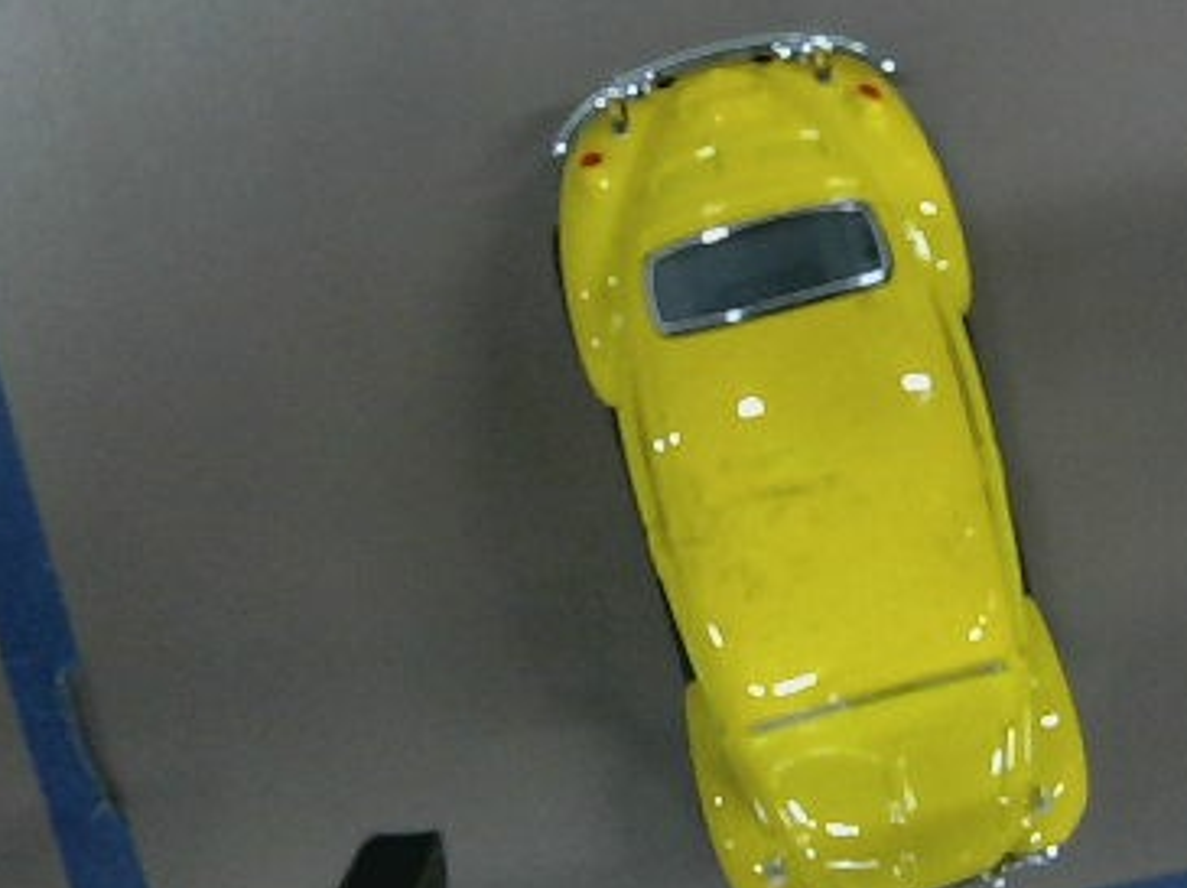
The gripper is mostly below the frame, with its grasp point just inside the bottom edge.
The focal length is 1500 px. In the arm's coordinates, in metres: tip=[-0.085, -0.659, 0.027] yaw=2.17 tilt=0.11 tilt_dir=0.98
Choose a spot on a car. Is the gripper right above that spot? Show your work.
Car: pixel (762, 265)
Spot straight below the gripper: (883, 830)
Error right in the image ≈ -0.012 m
Error up in the image ≈ 0.064 m
Image right, in the arm's axes = (cos(yaw), sin(yaw)) = (cos(2.17), sin(2.17)) = (-0.564, 0.826)
Image up, in the arm's axes = (-sin(yaw), cos(yaw)) = (-0.826, -0.564)
Move = error right · image right + error up · image up = -0.012 · (-0.564, 0.826) + 0.064 · (-0.826, -0.564) = (-0.046, -0.046) m
New position = tip + move = (-0.085, -0.659) + (-0.046, -0.046) = (-0.131, -0.705) m
Distance to move = √((-0.046)² + (-0.046)²) = 0.065 m
Lined up (within 0.02 m)? 0.065 ≥ 0.02, so no
